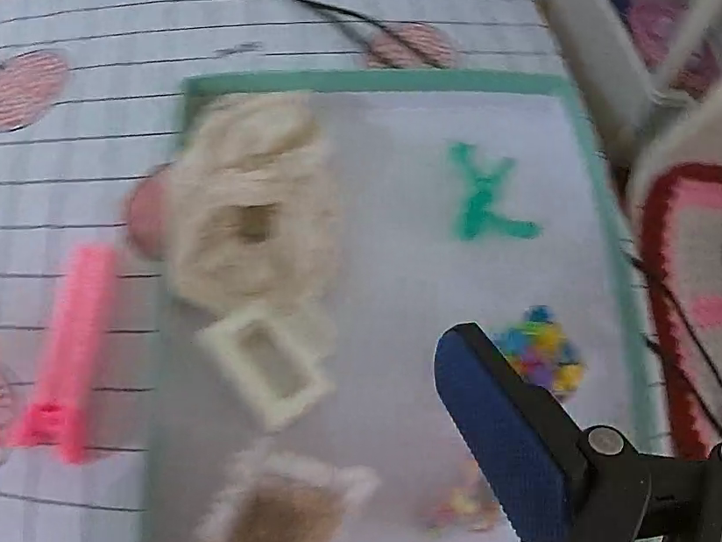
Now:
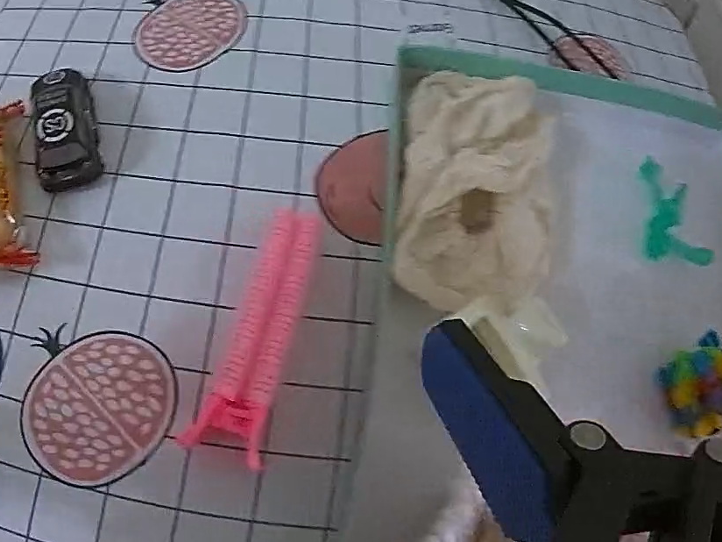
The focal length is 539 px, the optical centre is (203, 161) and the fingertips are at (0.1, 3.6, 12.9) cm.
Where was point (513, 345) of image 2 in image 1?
[289, 343]
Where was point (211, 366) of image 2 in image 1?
[42, 379]
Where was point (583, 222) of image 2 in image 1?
[387, 214]
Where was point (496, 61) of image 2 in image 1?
[288, 75]
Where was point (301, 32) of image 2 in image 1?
[117, 75]
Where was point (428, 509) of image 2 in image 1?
[208, 491]
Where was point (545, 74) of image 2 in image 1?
[341, 77]
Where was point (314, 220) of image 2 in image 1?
[110, 248]
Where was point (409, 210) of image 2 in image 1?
[174, 231]
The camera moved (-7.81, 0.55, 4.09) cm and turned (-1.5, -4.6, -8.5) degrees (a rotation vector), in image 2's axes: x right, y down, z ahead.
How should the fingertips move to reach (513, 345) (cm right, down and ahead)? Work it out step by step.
In image 1: (289, 343)
Lens distortion: too large to triangulate
Depth ≈ 17.3 cm
Right of the camera ≈ 11.9 cm
Down from the camera ≈ 7.1 cm
Offset = (right, down, depth) − fingertips = (11.9, 7.1, 17.3) − (0.1, 3.6, 12.9) = (11.8, 3.5, 4.4) cm
Between the fingers? no
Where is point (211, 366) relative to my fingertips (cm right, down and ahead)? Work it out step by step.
In image 1: (42, 379)
Lens distortion: too large to triangulate
Depth ≈ 21.2 cm
Right of the camera ≈ 0.4 cm
Down from the camera ≈ 8.5 cm
Offset = (right, down, depth) − fingertips = (0.4, 8.5, 21.2) − (0.1, 3.6, 12.9) = (0.3, 4.9, 8.3) cm
Between the fingers? no
